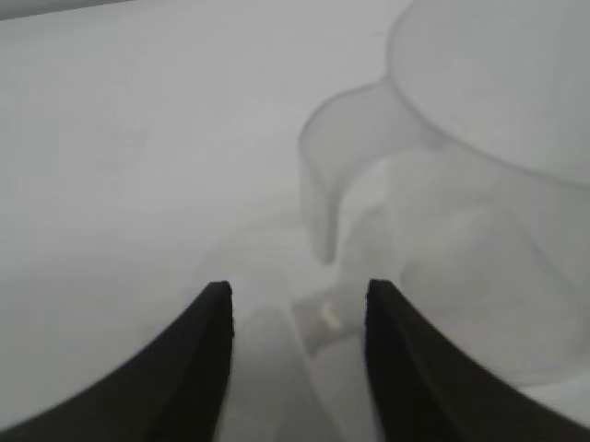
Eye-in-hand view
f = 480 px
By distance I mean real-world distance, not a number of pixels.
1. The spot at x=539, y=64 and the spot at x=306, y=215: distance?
134 millimetres.
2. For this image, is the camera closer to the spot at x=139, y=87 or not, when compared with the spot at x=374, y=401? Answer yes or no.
No.
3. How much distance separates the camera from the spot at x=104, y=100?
217 millimetres.
